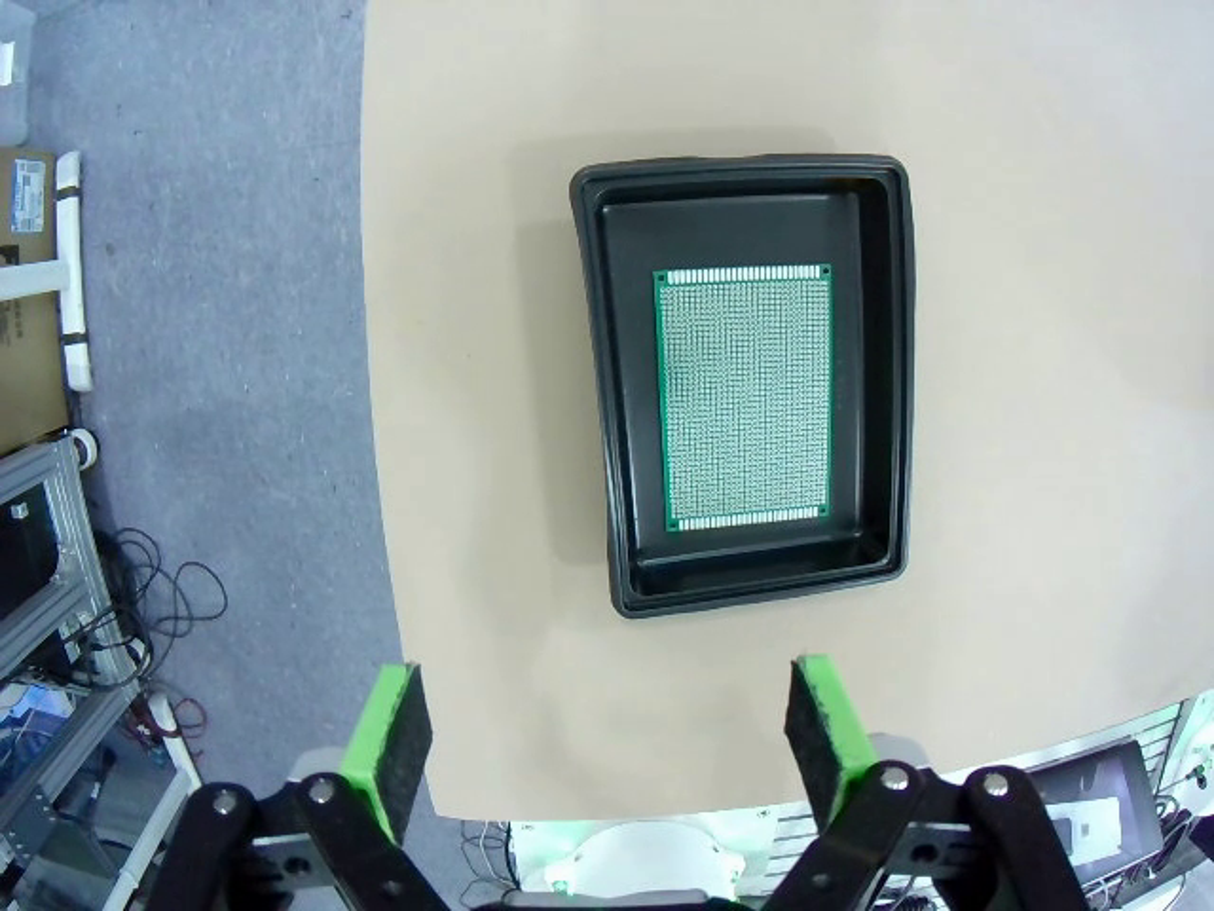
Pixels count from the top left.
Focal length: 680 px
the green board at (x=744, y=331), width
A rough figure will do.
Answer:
79 millimetres
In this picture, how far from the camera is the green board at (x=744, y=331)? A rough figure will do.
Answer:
291 millimetres
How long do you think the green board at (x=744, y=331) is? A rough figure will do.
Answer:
119 millimetres
